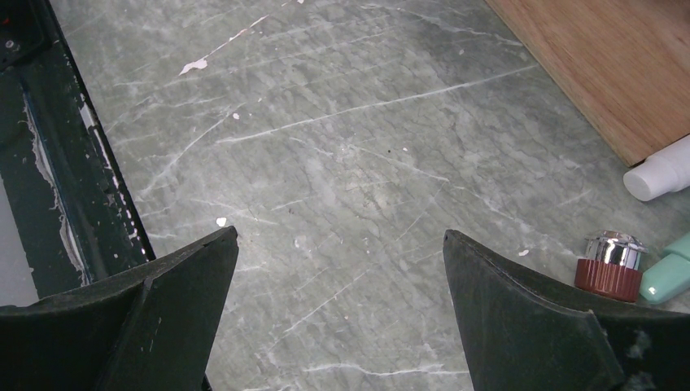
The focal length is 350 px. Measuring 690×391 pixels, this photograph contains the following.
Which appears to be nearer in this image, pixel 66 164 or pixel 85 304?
pixel 85 304

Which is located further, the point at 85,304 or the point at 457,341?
the point at 457,341

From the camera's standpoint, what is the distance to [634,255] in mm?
237

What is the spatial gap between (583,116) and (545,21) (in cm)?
9.1

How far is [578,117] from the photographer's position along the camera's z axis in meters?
0.296

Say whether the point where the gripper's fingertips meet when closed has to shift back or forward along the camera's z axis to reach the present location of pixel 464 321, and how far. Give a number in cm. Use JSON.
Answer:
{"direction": "back", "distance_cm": 2.8}

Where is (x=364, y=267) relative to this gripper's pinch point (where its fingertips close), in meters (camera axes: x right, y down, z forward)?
(0.017, 0.043, 0.149)

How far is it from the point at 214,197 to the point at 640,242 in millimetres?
361

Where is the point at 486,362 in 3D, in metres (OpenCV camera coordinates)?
(0.039, 0.048, 0.101)

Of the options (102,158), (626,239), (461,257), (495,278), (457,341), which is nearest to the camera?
(495,278)

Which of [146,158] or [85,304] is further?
[146,158]

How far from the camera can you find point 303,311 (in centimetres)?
29.9

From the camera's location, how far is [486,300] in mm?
101

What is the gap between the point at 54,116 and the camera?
393 millimetres

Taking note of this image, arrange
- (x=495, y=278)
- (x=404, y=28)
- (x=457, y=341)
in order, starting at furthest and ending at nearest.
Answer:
(x=404, y=28) → (x=457, y=341) → (x=495, y=278)

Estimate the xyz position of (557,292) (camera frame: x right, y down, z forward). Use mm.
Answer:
(47, 23, 80)

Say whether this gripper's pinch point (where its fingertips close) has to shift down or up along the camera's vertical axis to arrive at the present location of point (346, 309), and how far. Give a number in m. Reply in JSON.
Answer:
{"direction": "down", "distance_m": 0.077}

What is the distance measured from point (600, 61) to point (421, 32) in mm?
154

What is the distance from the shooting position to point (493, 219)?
28.9 centimetres

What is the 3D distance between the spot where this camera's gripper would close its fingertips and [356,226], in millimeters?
159

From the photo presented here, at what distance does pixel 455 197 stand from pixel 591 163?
0.371 ft

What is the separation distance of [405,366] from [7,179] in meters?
0.455

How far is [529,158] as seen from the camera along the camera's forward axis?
295 millimetres

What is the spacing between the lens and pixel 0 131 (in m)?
0.397

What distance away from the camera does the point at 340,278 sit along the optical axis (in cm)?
30.0

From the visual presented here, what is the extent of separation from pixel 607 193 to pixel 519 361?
0.260 m

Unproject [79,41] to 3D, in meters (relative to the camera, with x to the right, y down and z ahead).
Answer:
(-0.324, -0.181, 0.416)
